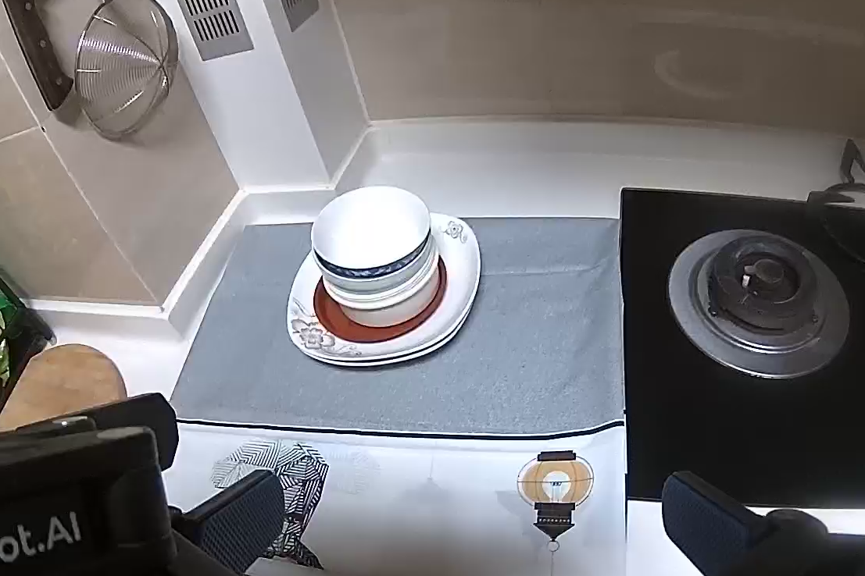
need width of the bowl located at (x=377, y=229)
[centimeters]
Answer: 11.8 centimeters.
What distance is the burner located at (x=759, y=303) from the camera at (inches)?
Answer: 20.5 inches.
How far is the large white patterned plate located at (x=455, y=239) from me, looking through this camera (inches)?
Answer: 25.1 inches.
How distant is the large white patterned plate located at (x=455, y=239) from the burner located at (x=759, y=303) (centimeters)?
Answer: 32.9 centimeters.
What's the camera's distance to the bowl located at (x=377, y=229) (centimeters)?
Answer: 55.8 centimeters.
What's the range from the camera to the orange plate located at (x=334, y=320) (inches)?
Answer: 23.6 inches.
